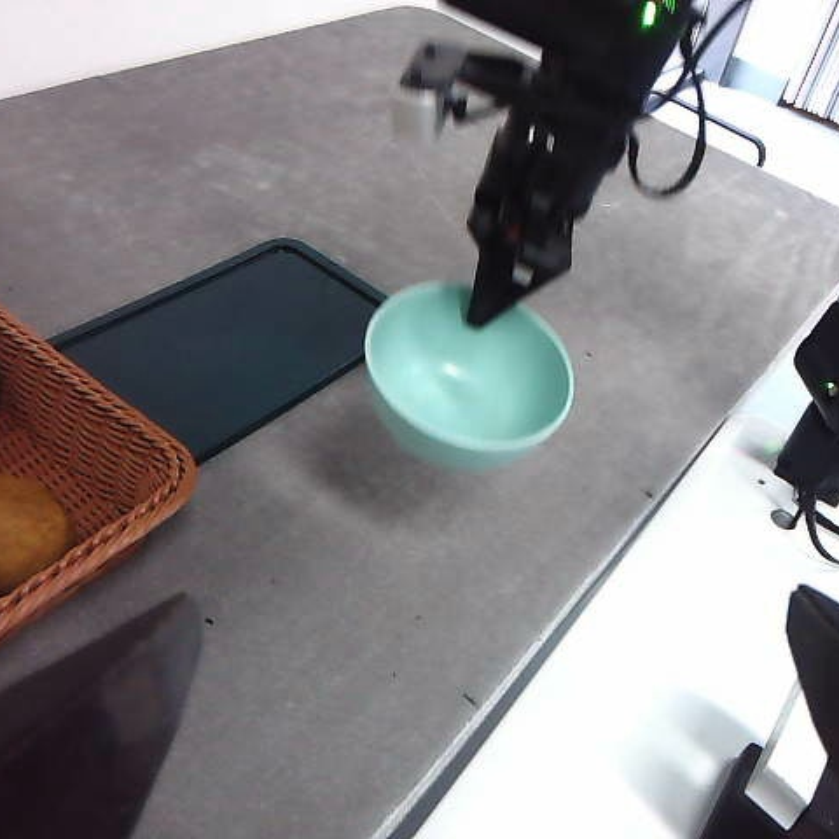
Q1. The orange-brown fruit left of the gripper? (Y/N)
A1. Y

Q2. If I'm looking through this camera, how far away is the orange-brown fruit, in inches? Leave out the unit.
A2. 16.5

